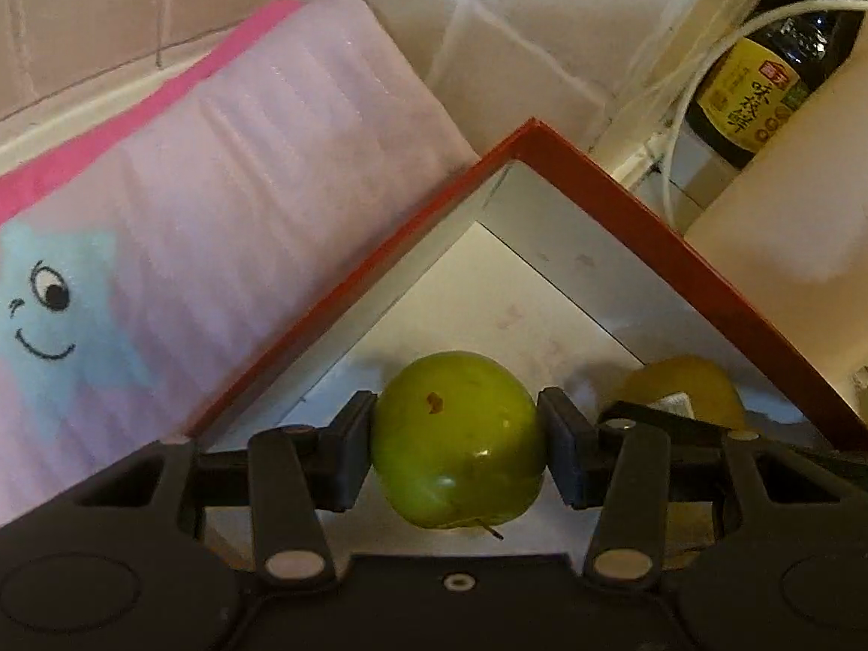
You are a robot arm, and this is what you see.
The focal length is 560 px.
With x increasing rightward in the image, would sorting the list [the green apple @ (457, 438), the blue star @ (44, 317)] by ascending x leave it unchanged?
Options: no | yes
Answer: no
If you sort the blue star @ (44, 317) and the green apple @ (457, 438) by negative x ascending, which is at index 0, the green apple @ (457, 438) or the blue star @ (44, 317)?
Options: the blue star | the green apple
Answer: the green apple
